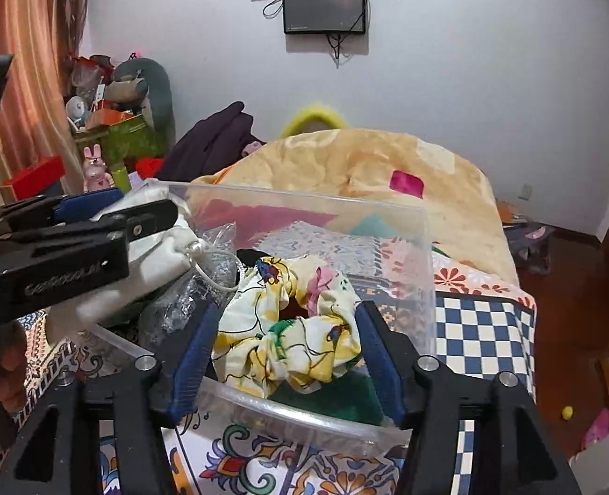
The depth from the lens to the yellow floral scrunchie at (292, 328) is 4.9 inches.
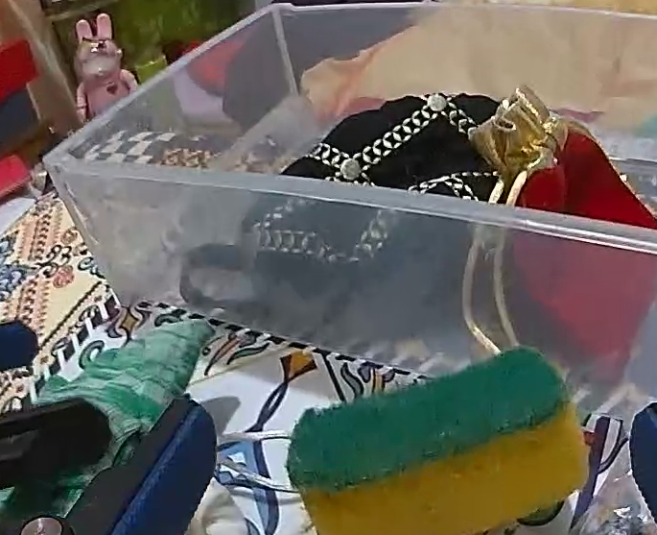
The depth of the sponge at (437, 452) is 4.4 inches.
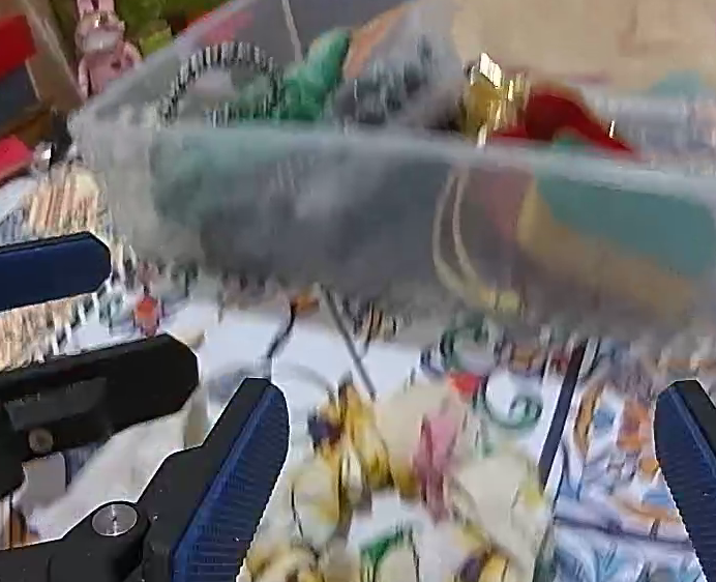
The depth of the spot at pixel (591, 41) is 10.7 inches.
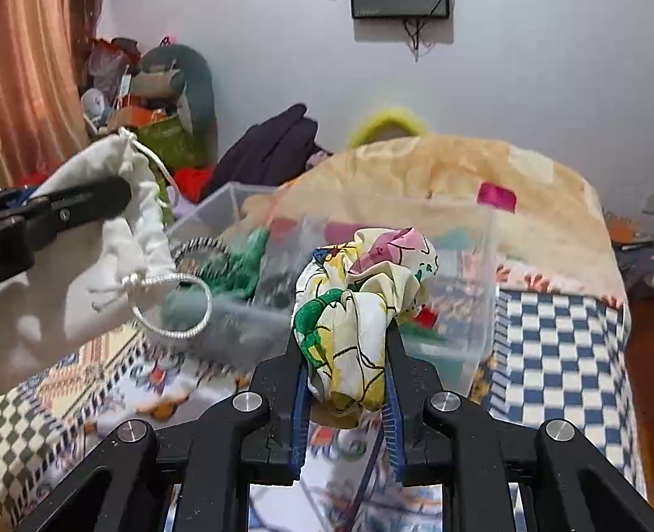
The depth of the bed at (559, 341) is 9.8 inches.
